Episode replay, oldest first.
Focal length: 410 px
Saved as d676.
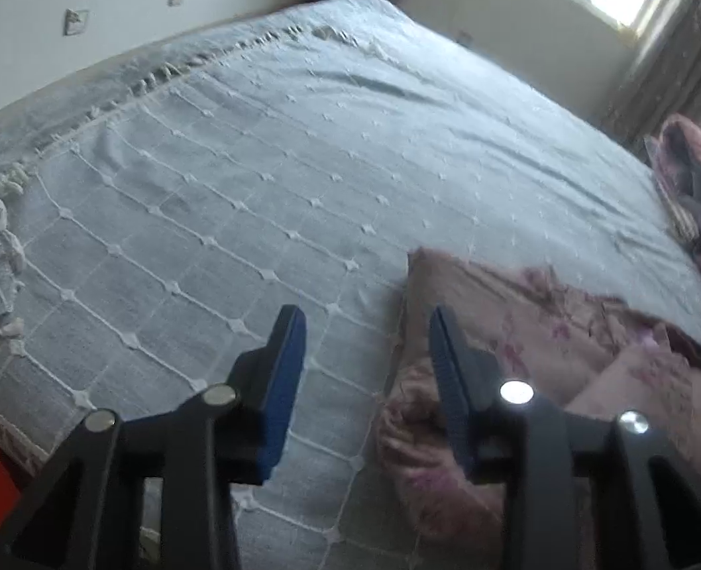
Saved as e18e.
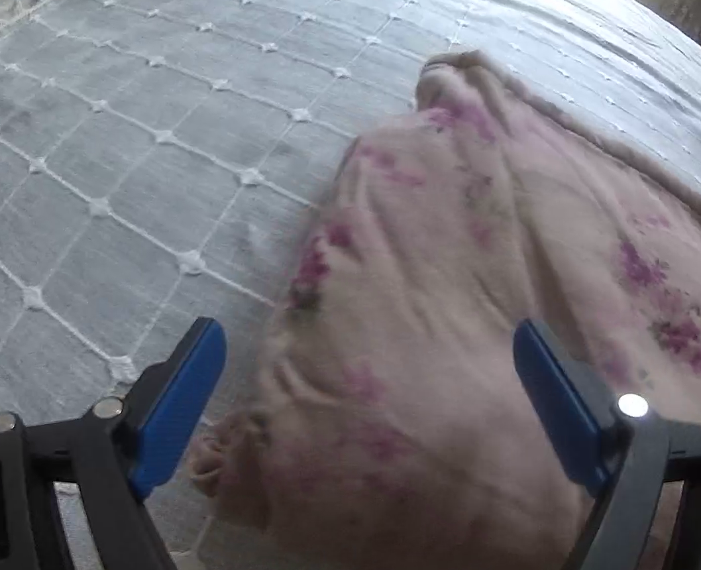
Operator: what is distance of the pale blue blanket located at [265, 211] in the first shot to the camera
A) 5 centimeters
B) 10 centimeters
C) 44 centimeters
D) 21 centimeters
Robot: C) 44 centimeters
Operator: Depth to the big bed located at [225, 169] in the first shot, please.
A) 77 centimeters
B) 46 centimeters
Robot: B) 46 centimeters
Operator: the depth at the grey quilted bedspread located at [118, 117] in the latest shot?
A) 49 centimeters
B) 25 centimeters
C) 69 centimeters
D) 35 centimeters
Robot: B) 25 centimeters
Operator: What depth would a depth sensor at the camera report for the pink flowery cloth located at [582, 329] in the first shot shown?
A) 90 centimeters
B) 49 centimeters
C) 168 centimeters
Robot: B) 49 centimeters
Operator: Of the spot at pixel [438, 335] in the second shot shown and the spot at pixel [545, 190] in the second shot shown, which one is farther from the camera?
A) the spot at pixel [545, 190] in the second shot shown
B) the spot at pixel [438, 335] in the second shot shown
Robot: A) the spot at pixel [545, 190] in the second shot shown
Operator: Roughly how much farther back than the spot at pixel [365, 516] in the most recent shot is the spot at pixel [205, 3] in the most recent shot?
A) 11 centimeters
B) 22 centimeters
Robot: B) 22 centimeters
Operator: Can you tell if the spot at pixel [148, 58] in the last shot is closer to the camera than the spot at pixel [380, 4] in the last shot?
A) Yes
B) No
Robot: A) Yes
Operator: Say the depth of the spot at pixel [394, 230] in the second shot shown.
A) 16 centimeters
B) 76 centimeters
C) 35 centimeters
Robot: A) 16 centimeters
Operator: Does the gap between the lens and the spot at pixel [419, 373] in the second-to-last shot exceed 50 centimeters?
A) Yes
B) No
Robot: B) No
